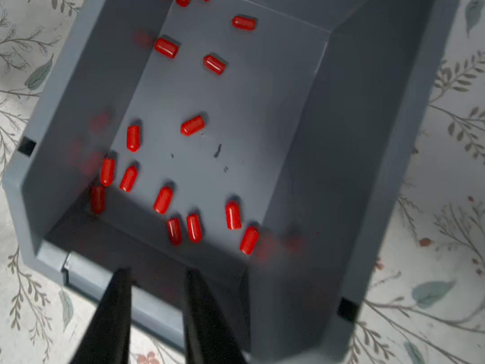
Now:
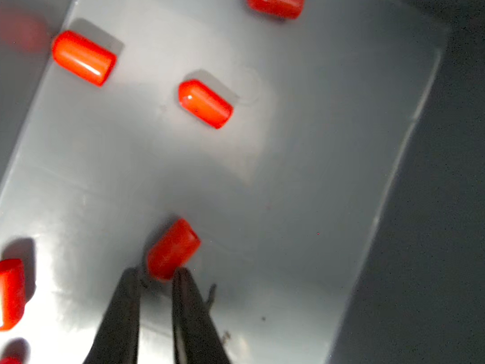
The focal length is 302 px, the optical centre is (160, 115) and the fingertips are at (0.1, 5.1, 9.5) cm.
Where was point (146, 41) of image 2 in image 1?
[190, 41]
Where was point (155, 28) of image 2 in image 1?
[193, 36]
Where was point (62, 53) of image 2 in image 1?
[157, 45]
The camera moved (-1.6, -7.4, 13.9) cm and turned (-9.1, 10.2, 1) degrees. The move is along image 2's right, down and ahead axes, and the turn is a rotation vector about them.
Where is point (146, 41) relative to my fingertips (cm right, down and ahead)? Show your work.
Same point in image 1: (190, 41)
Lens distortion: small, but non-square pixels can throw off triangulation
Estimated depth ≈ 10.2 cm
Right of the camera ≈ -0.5 cm
Down from the camera ≈ -2.3 cm
From the fingertips = (right, down, depth) − fingertips = (-0.5, -2.3, 10.2) − (0.1, 5.1, 9.5) = (-0.6, -7.4, 0.7) cm
Between the fingers? no
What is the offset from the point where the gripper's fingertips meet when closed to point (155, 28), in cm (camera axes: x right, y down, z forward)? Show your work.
Same point in image 1: (193, 36)
Lens distortion: small, but non-square pixels can throw off triangulation
Estimated depth ≈ 10.2 cm
Right of the camera ≈ -0.2 cm
Down from the camera ≈ -2.7 cm
From the fingertips = (right, down, depth) − fingertips = (-0.2, -2.7, 10.2) − (0.1, 5.1, 9.5) = (-0.3, -7.8, 0.7) cm
Between the fingers? no
